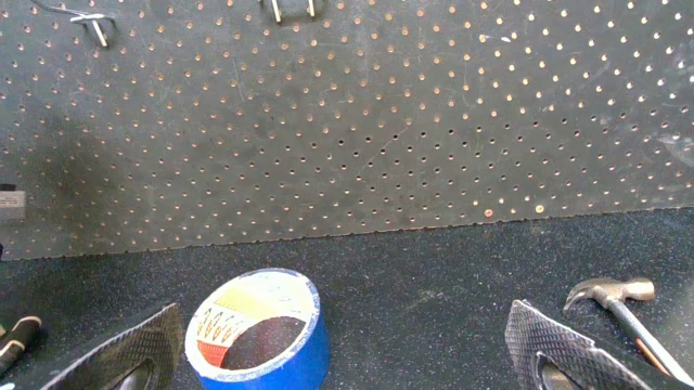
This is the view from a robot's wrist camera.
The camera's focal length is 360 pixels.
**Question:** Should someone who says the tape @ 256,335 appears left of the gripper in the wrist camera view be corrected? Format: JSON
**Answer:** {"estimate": "no"}

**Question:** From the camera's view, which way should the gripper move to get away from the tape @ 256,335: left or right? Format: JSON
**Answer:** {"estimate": "right"}

